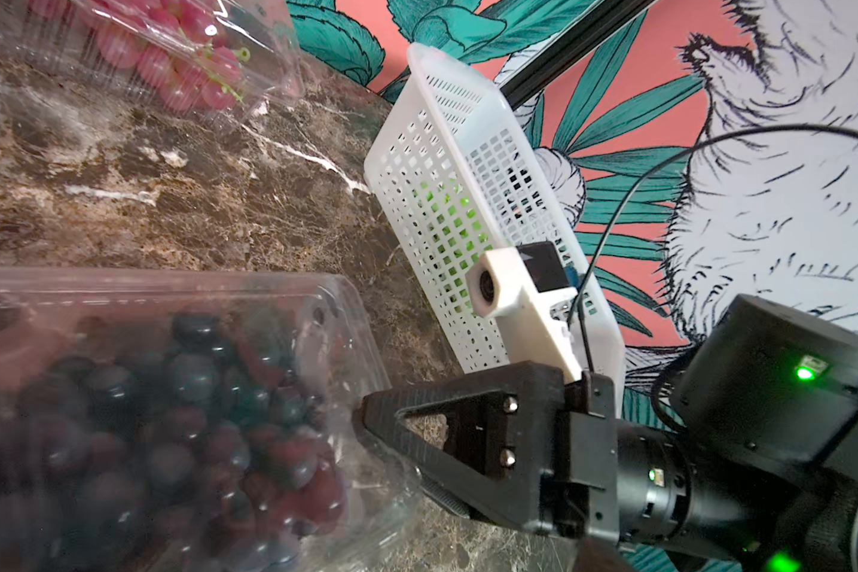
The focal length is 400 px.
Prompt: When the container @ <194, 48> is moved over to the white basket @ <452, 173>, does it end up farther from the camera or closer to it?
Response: farther

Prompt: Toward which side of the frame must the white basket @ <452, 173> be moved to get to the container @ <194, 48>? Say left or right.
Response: left

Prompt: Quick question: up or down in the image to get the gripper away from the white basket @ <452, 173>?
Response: down

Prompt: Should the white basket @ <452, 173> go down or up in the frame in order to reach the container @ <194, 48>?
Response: up

